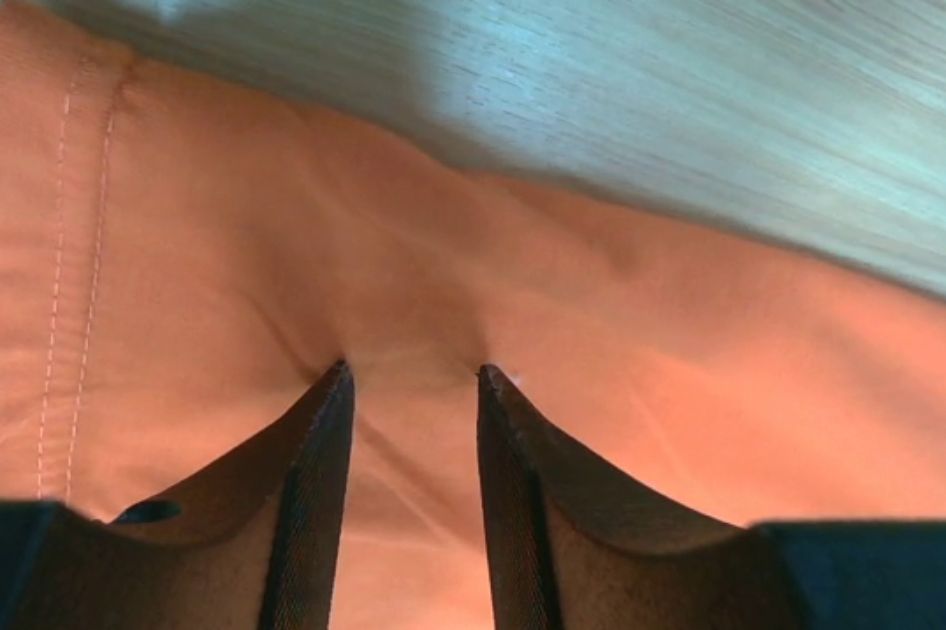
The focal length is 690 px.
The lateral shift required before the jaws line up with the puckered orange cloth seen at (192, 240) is 39 millimeters to the left.
